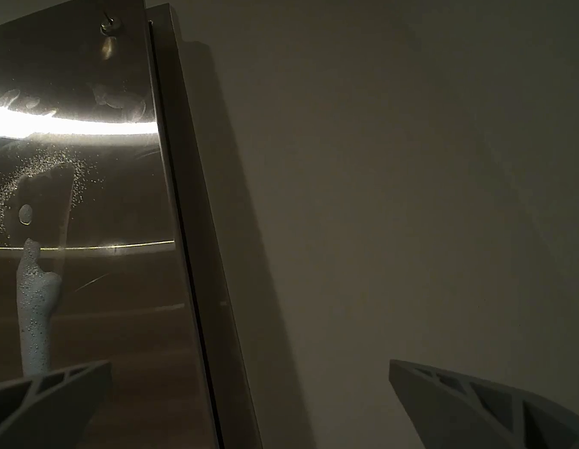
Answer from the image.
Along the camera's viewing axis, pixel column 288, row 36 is 44.6cm out.
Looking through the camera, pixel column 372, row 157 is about 36.9cm away.
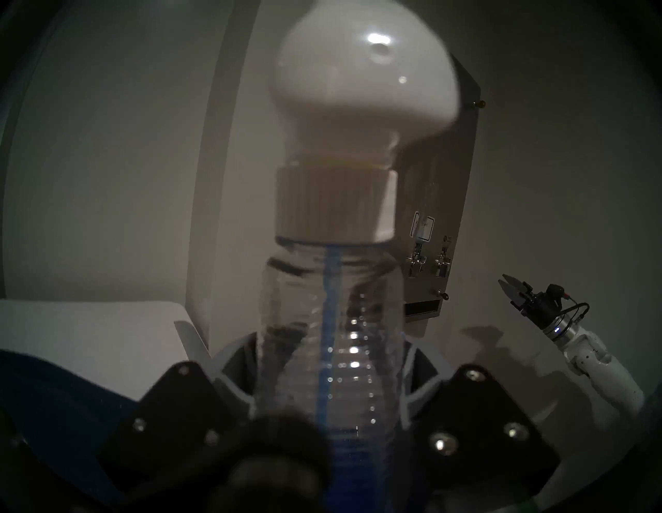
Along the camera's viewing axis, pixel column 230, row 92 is 35.5cm out.
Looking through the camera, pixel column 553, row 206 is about 69.8cm away.
